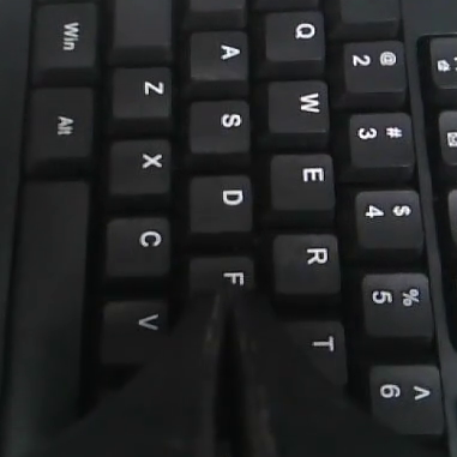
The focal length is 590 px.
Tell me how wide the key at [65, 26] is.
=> about 0.016 m
